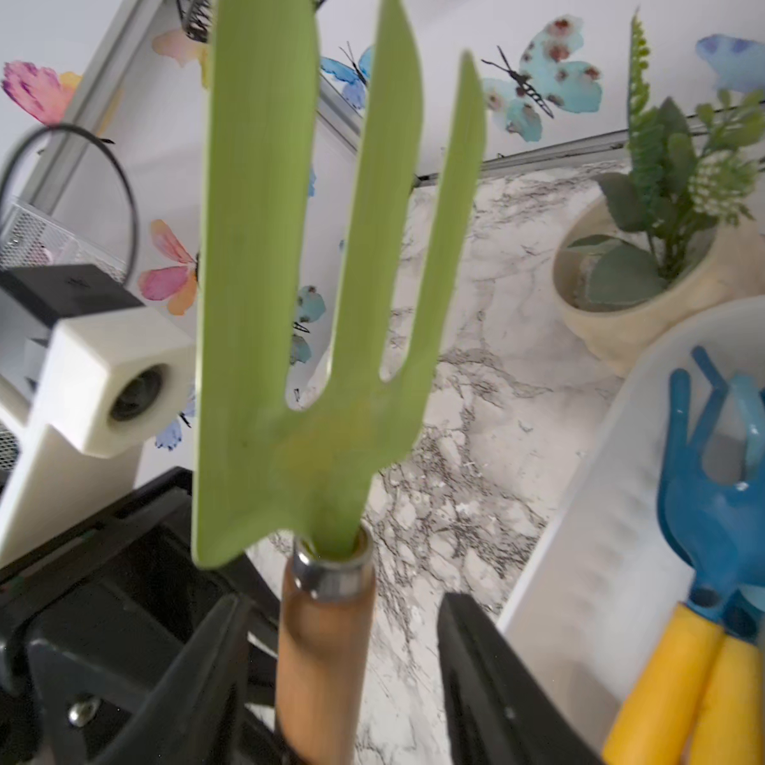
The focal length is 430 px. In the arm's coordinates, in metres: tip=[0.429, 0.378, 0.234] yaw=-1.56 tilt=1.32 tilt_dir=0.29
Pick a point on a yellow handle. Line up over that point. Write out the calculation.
Yellow handle: at (650, 731)
Where the gripper would land: (648, 713)
Offset right in the picture ~ -0.002 m
Offset up in the picture ~ -0.006 m
Picture right, in the arm's axes = (cos(yaw), sin(yaw)) = (cos(-1.56), sin(-1.56)) = (0.011, -1.000)
Picture up, in the arm's axes = (-sin(yaw), cos(yaw)) = (1.000, 0.011)
Move = offset right * picture right + offset up * picture up = -0.002 * (0.011, -1.000) + (-0.006) * (1.000, 0.011) = (-0.006, 0.002) m
Target = tip + move = (0.429, 0.378) + (-0.006, 0.002) = (0.423, 0.380) m
Distance to move = sqrt((-0.006)**2 + 0.002**2) = 0.006 m
Lined up already (within 0.02 m)? 0.006 < 0.02, so yes
